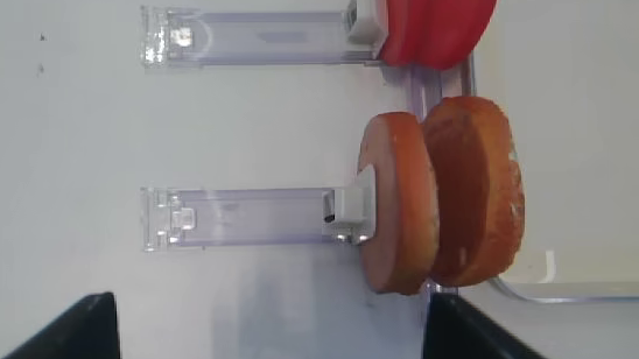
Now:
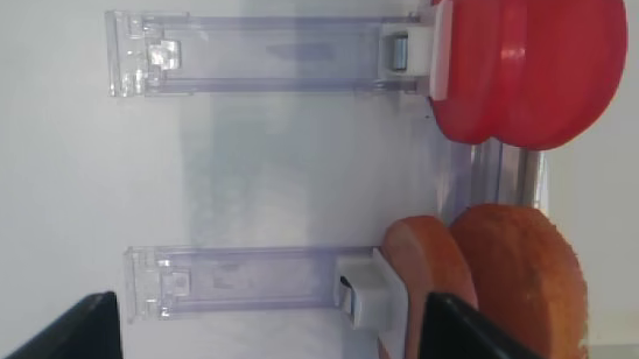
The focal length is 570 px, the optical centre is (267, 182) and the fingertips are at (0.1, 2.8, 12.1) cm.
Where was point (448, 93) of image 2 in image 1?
[389, 31]
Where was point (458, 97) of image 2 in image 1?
[395, 32]
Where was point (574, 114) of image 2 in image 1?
[474, 19]
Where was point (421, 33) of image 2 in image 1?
out of view
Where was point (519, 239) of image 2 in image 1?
[461, 110]
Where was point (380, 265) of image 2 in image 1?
[357, 178]
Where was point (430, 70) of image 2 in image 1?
[373, 13]
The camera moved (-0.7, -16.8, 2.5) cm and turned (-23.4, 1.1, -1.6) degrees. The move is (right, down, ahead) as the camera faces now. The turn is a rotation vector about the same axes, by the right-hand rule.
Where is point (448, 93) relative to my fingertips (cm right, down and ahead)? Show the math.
Same point in image 1: (389, 31)
Lens distortion: small
With the camera's turn undone = (389, 31) rotated by (23.4, -1.1, 1.6) degrees = (413, -261)
Disparity in y = -261 − 93 = -354 px
Pixels from centre = -261 − 182 = -443 px
Depth = (focal length × move down − pixels from centre × move ahead) / disparity = (570 × (-16.8) − (-443) × 2.5) / (-354) = (-9576 − (-1107.5)) / (-354) = -8468.5 / (-354) = 23.9 cm
Right of the camera = (x − centre x) × depth / focal length = (448 − 267) × 23.9 / 570 = 7.6 cm
Down from the camera = (y − centre y) × depth / focal length = (93 − 182) × 23.9 / 570 = -3.7 cm
From the fingertips = (right, down, depth) − fingertips = (7.6, -3.7, 23.9) − (0.1, 2.8, 12.1) = (7.5, -6.5, 11.8) cm
Is that point where the fingertips would close? no
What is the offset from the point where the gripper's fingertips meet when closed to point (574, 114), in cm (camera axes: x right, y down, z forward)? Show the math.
Same point in image 1: (474, 19)
Lens distortion: small
With the camera's turn undone = (474, 19) rotated by (23.4, -1.1, 1.6) degrees = (519, -275)
Disparity in y = -275 − 114 = -389 px
Pixels from centre = -275 − 182 = -457 px
Depth = (focal length × move down − pixels from centre × move ahead) / disparity = (570 × (-16.8) − (-457) × 2.5) / (-389) = (-9576 − (-1142.5)) / (-389) = -8433.5 / (-389) = 21.7 cm
Right of the camera = (x − centre x) × depth / focal length = (574 − 267) × 21.7 / 570 = 11.7 cm
Down from the camera = (y − centre y) × depth / focal length = (114 − 182) × 21.7 / 570 = -2.6 cm
From the fingertips = (right, down, depth) − fingertips = (11.7, -2.6, 21.7) − (0.1, 2.8, 12.1) = (11.6, -5.4, 9.6) cm
Is that point where the fingertips would close? no
